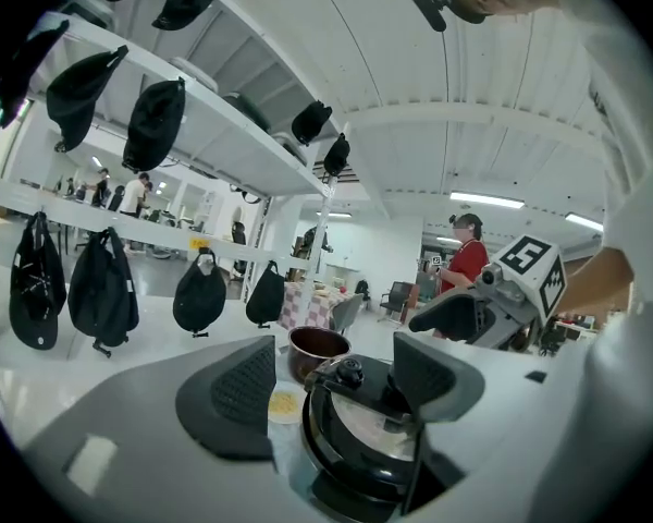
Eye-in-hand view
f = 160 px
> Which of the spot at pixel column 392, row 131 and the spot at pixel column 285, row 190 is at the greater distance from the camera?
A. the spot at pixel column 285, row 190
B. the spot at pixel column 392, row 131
B. the spot at pixel column 392, row 131
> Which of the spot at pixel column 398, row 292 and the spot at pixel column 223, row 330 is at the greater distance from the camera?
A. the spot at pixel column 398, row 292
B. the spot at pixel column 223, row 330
A. the spot at pixel column 398, row 292
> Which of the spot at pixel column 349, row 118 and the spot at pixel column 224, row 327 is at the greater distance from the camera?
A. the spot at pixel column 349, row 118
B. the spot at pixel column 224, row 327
A. the spot at pixel column 349, row 118
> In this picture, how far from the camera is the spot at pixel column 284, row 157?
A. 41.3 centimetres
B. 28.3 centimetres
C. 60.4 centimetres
C. 60.4 centimetres
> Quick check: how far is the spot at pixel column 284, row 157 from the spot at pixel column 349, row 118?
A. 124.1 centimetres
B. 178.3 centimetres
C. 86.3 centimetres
B. 178.3 centimetres
